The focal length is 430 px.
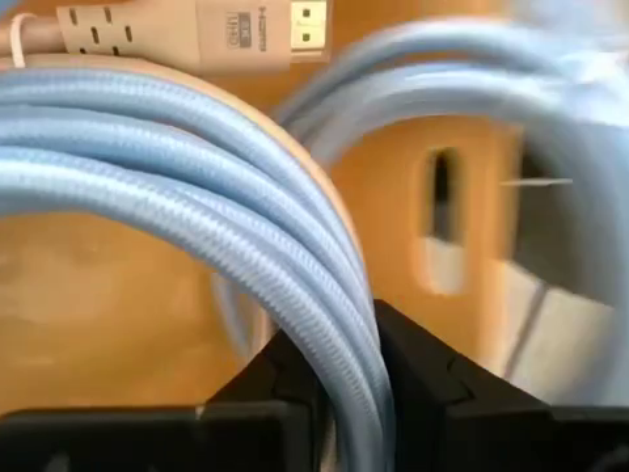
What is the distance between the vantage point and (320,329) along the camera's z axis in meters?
0.070

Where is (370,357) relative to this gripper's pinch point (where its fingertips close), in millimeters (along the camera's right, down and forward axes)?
(2, 1, -35)

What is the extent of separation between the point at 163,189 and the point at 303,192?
0.026 meters

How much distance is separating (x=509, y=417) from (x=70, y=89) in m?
0.081

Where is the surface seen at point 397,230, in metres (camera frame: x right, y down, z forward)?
(0.026, -0.002, 0.133)

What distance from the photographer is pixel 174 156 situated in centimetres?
6.9

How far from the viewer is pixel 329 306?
0.072 metres

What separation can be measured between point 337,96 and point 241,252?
0.070 meters

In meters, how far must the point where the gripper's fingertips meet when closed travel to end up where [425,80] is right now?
0.069

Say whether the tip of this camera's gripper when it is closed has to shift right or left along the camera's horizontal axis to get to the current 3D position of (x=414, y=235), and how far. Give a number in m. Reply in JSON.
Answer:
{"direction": "right", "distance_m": 0.024}

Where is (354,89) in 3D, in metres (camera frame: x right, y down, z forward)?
(0.011, -0.041, 0.120)

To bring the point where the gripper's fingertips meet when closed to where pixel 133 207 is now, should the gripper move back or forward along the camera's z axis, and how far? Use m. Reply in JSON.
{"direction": "back", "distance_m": 0.045}

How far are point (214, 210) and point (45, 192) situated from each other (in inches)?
1.00

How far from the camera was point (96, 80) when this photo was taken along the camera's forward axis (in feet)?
0.235

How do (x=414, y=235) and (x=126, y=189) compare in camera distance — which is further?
(x=414, y=235)

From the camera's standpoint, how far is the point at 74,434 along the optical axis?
0.114 ft

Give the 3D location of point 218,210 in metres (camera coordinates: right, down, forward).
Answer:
(-0.015, -0.004, 0.068)

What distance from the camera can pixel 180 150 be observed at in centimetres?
6.9

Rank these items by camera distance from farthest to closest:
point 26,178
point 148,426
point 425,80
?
point 425,80 → point 26,178 → point 148,426

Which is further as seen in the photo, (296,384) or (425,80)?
(425,80)

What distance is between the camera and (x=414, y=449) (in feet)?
0.232

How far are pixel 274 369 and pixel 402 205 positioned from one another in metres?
0.079

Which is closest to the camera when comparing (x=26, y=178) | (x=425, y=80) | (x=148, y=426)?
(x=148, y=426)

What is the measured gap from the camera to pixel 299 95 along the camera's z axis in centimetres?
12.0

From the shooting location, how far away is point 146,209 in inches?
2.53

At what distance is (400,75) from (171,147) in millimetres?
76
